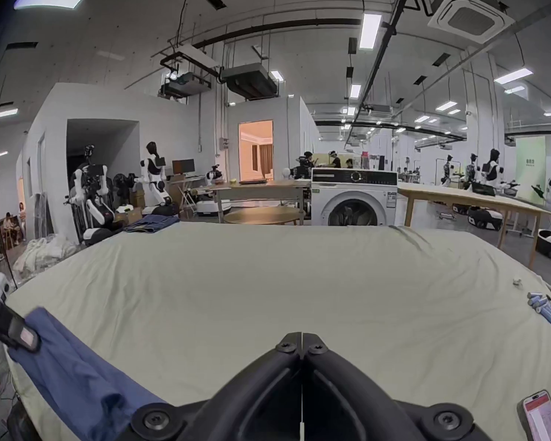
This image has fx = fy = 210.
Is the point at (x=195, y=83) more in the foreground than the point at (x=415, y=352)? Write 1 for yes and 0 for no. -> 0
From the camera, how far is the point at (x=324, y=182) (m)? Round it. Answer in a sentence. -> The point at (x=324, y=182) sits about 1.3 meters away.
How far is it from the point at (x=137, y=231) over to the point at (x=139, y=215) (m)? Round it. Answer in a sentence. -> It's about 2.4 meters.
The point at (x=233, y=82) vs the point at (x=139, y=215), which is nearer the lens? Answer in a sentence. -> The point at (x=139, y=215) is nearer.
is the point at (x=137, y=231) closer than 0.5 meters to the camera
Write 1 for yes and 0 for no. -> 0
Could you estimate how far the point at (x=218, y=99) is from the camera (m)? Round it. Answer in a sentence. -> That's 5.7 meters.
